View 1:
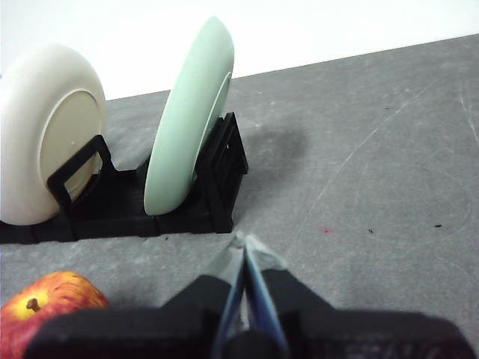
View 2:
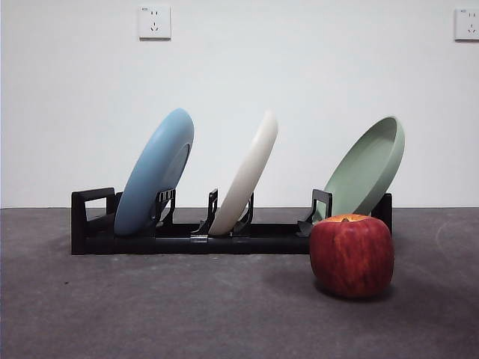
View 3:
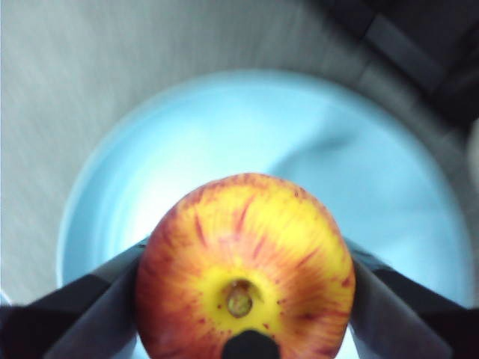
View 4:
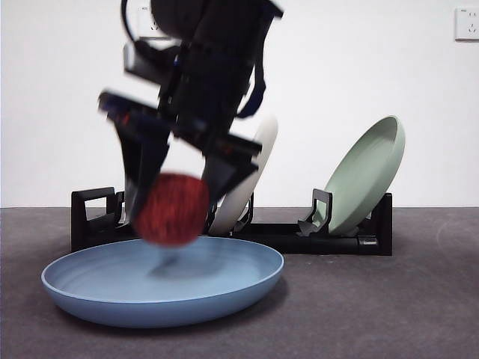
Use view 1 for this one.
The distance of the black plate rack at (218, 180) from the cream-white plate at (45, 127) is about 167 mm.
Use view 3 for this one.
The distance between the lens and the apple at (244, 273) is 88 mm.
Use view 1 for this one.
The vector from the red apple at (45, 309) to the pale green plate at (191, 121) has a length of 156 mm.
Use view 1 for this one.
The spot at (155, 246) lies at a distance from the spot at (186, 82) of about 173 mm.
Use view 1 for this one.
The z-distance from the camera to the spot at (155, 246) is 340 mm.
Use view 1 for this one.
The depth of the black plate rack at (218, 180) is 313 mm.
